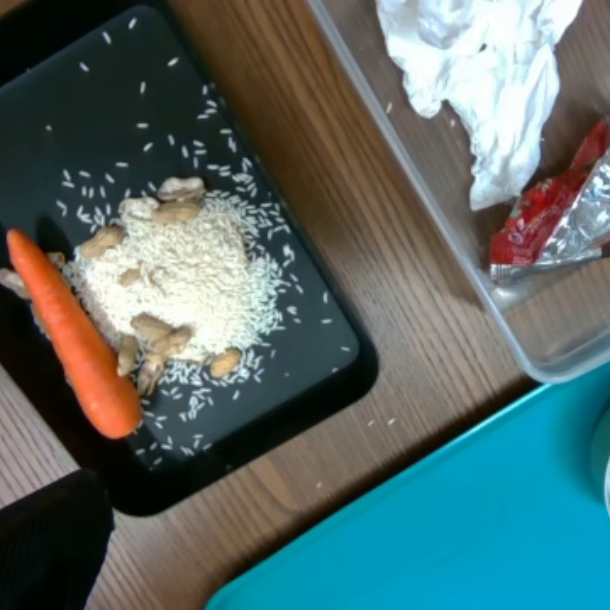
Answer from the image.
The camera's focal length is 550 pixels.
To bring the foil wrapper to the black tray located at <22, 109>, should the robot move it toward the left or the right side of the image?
Left.

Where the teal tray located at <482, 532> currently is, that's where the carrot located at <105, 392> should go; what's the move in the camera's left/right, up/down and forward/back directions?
Right: 23.5 cm, then down: 11.0 cm, then forward: 6.6 cm.

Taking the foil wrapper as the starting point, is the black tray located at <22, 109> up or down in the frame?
Up.

